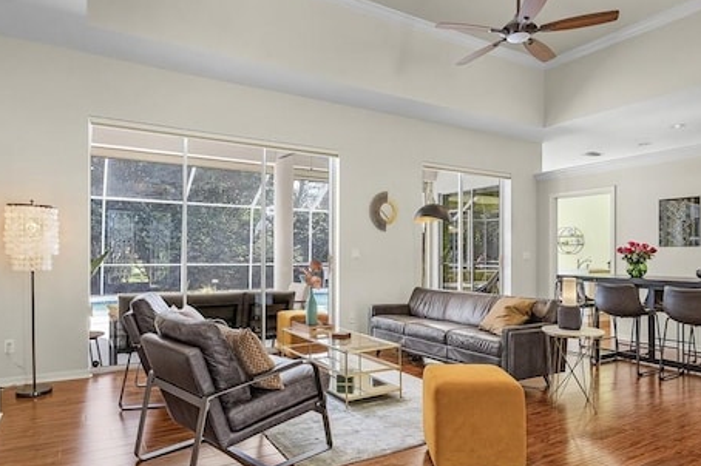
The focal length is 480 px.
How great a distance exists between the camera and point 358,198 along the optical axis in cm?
658

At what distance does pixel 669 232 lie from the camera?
7311mm

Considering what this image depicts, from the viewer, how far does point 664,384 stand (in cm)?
468

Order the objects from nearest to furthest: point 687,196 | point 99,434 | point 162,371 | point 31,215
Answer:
1. point 162,371
2. point 99,434
3. point 31,215
4. point 687,196

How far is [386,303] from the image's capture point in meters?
6.70

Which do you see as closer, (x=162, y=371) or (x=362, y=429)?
(x=162, y=371)

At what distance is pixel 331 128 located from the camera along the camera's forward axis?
6.39 metres

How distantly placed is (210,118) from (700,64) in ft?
17.6

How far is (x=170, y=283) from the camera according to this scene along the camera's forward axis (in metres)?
5.49

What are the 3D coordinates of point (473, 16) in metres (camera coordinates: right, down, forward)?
(1.47, -2.58, 5.96)

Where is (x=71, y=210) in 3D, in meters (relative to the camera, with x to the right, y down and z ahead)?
(-2.76, -0.21, 4.82)

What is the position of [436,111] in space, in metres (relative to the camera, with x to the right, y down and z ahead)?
(1.17, -1.64, 6.70)

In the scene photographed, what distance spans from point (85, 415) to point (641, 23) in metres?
7.10

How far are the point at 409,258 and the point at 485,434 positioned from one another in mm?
4374

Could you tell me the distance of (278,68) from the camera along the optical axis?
5263mm

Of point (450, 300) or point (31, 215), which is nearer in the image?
point (31, 215)

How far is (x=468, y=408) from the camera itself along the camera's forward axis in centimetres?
272

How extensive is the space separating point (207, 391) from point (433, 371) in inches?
54.2

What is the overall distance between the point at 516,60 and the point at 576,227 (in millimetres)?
4929

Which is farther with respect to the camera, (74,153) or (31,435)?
(74,153)

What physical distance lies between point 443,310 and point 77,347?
162 inches

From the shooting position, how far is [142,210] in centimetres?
540

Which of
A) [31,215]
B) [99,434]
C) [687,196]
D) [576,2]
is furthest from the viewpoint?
[687,196]
